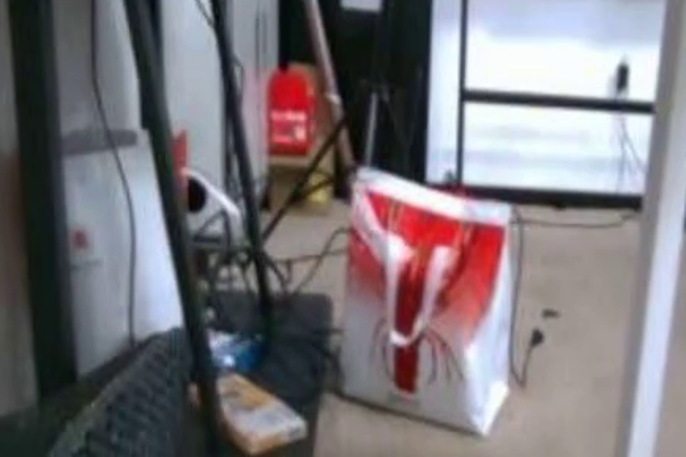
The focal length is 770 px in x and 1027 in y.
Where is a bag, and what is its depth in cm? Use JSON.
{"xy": [429, 252], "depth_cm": 132.0}
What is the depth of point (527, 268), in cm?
230.6
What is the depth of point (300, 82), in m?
2.48
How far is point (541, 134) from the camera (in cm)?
300.1
